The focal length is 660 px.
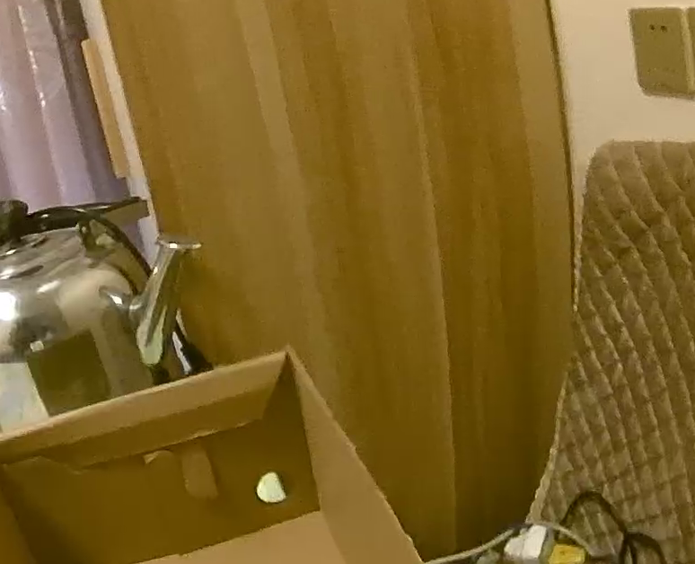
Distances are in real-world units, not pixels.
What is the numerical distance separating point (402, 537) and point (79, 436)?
0.232 metres

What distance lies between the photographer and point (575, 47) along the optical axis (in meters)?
0.735

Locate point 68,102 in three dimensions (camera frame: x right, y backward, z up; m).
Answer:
(-0.567, -1.314, 0.403)

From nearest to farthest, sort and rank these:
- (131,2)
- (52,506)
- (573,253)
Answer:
(52,506), (131,2), (573,253)

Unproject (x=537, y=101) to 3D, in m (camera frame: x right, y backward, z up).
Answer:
(0.231, -0.772, 0.223)

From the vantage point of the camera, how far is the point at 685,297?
58.4 cm

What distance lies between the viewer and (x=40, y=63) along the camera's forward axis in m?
1.273

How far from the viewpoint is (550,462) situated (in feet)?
2.642

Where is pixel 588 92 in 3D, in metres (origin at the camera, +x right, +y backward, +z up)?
(0.286, -0.739, 0.231)

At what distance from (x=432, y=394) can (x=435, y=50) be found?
41.2cm

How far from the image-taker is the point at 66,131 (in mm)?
1329

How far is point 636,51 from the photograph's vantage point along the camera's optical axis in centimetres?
63.8

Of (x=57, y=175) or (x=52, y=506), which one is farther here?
(x=57, y=175)

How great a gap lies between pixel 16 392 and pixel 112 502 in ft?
0.556

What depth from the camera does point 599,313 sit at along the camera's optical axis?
27.82 inches

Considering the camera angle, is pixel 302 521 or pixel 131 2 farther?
pixel 131 2

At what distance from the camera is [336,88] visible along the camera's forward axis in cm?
68.5

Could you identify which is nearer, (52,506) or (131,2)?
(52,506)

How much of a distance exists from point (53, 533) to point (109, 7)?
47.9cm

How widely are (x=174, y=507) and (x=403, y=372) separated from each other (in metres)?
0.434

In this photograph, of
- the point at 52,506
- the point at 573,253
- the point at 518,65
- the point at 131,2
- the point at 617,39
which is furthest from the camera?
the point at 573,253

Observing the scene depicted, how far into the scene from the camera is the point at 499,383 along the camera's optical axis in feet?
2.845

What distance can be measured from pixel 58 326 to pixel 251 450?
0.206 m
